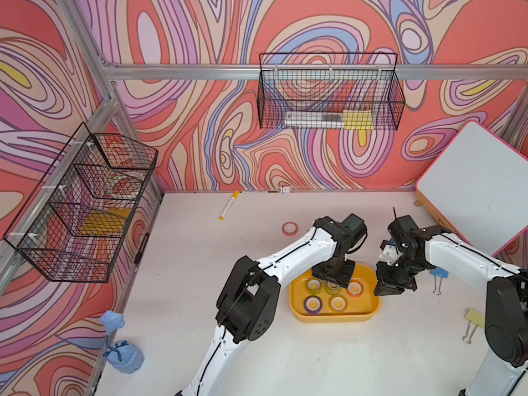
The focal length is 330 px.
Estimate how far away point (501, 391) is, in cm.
58.0
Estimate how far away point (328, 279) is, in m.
0.85
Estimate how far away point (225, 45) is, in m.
0.88
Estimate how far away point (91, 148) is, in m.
0.83
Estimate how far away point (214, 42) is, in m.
0.88
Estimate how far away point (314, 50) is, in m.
0.90
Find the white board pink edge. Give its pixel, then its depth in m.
(492, 197), 0.965 m
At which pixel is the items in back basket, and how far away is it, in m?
(301, 120), 0.833 m
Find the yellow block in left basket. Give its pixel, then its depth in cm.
(110, 222), 72.6 cm
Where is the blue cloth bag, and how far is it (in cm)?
(125, 357), 77.7 cm
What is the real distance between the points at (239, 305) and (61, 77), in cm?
68.7
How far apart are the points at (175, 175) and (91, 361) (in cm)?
63.7
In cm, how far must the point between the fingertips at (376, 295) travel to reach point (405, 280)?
12.6
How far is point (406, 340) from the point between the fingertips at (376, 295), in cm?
13.7
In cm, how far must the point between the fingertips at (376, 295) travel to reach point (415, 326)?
13.9
